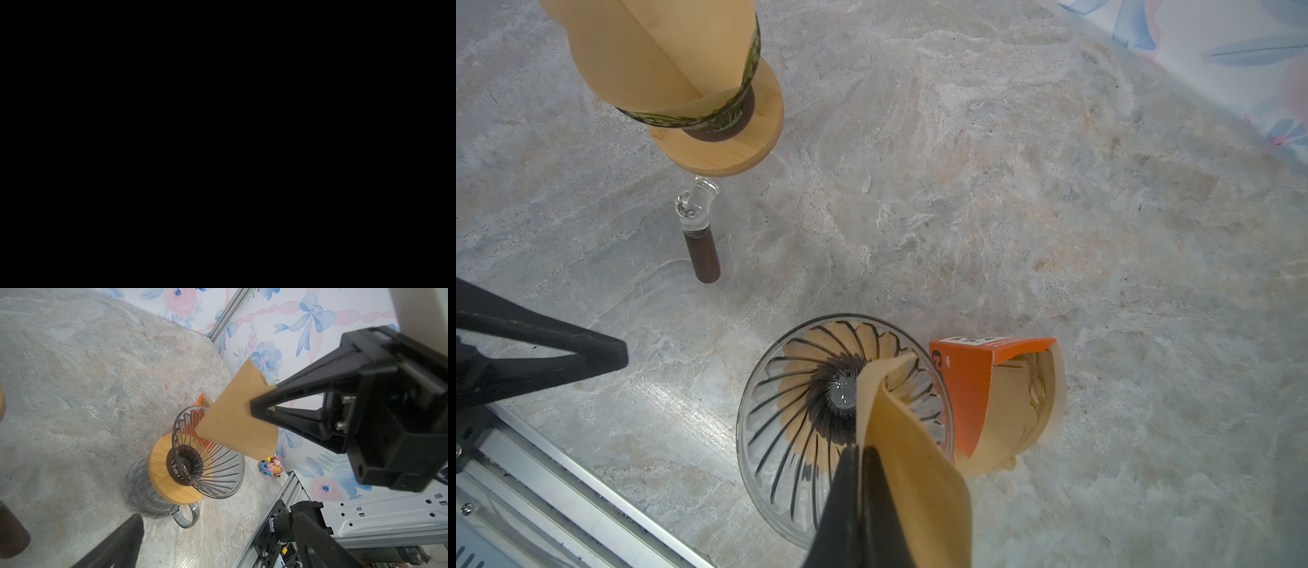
The side offset from the fingertips to the brown paper coffee filter @ column 239, row 423 works out to 2.2cm to the right.
In the gripper's forward direction, the gap from the tips to the brown paper coffee filter @ column 239, row 423 measures 8.6cm.
To line the gripper up with the brown paper coffee filter @ column 239, row 423 in its own frame, it must move 2.2cm up.
